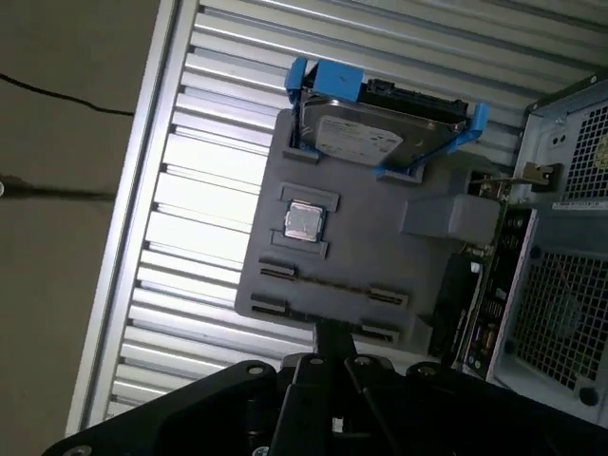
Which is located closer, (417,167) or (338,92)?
(338,92)

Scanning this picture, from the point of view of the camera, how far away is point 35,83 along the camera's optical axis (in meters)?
1.149

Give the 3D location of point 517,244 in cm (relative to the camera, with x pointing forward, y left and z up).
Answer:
(33.1, -18.9, -1.1)

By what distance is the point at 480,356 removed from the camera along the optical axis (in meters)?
0.343

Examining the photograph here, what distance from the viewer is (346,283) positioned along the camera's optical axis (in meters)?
0.366

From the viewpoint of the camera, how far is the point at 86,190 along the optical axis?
115.5 centimetres

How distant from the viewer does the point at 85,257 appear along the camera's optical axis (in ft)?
3.818

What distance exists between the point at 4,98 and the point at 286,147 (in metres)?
1.266

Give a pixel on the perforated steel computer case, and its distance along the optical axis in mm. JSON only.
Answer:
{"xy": [570, 286], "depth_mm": 265}

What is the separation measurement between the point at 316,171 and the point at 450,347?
7.65 inches

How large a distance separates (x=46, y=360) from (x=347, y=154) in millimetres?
1294

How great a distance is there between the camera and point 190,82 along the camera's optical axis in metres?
0.365

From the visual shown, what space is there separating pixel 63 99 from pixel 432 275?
49.25 inches

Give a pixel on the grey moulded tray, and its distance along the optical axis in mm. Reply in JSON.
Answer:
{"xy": [370, 238], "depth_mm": 366}

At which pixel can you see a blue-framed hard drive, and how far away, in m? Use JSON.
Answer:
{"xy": [380, 138], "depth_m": 0.263}

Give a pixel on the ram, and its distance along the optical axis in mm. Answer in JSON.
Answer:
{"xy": [328, 283], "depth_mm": 365}

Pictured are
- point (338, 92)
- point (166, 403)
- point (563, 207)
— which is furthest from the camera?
point (563, 207)

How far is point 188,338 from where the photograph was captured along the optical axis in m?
0.377

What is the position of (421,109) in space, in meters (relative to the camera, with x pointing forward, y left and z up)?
(0.218, -0.068, 0.072)

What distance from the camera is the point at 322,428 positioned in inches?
3.02

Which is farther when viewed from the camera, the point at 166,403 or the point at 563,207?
the point at 563,207
